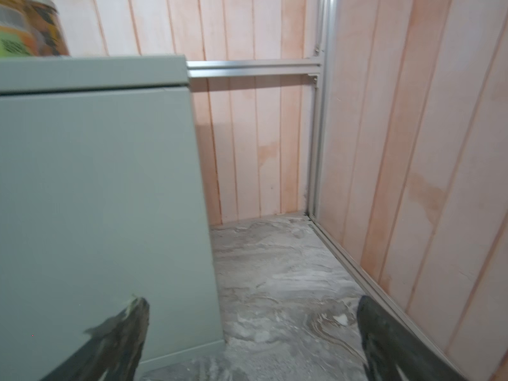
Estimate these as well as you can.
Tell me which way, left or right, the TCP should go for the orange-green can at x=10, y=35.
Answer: left
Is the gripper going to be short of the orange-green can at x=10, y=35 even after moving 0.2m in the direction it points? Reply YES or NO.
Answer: NO
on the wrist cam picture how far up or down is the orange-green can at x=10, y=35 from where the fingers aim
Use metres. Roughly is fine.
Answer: 0.11m up
